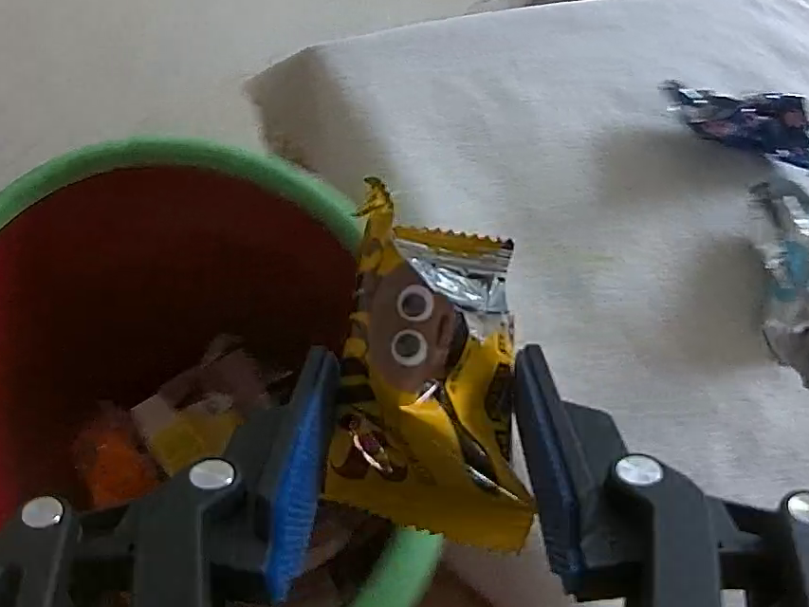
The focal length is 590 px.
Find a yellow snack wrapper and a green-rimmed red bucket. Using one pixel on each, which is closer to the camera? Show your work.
Yellow snack wrapper: pixel (429, 358), depth ≈ 10.5 cm
Green-rimmed red bucket: pixel (91, 282), depth ≈ 28.1 cm
Comparison: 10.5 < 28.1
Answer: yellow snack wrapper
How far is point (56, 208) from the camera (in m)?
0.240
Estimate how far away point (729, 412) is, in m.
0.235
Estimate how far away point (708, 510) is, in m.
0.065
